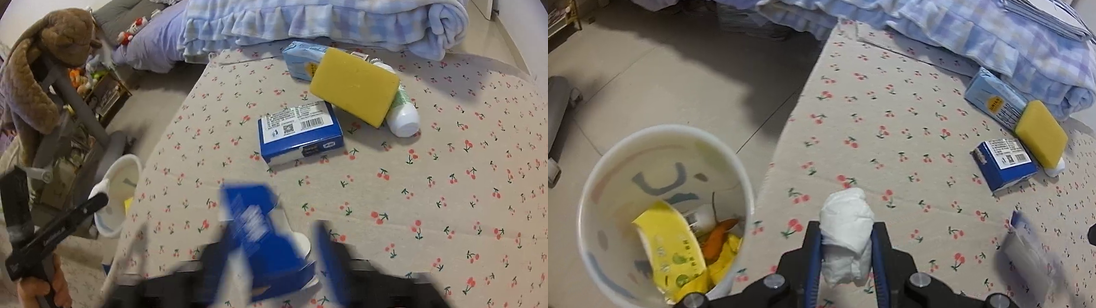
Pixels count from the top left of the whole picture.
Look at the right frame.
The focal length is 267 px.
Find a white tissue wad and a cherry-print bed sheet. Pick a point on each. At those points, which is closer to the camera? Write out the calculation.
White tissue wad: at (846, 210), depth ~ 11.6 cm
Cherry-print bed sheet: at (900, 134), depth ~ 28.7 cm
Compare the depths: 11.6 < 28.7
Answer: white tissue wad
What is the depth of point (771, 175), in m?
0.222
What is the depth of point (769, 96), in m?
0.697
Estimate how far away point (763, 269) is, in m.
0.179
